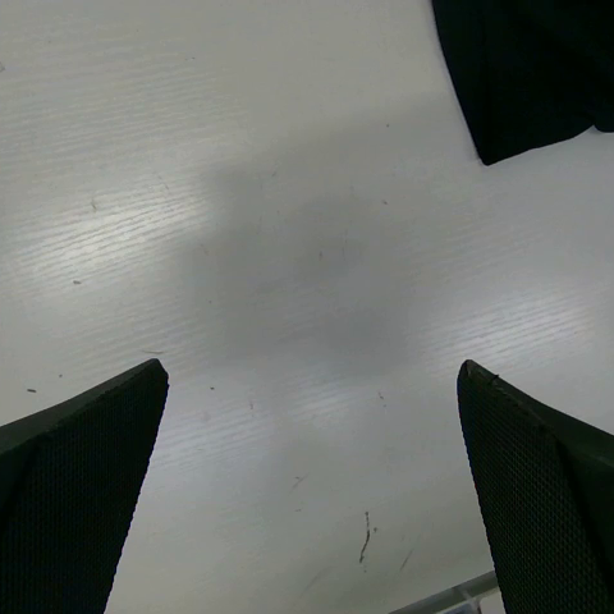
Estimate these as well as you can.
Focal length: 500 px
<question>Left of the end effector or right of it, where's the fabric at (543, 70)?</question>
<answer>right</answer>
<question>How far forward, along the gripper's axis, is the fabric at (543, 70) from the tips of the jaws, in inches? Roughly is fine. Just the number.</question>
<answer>9</answer>
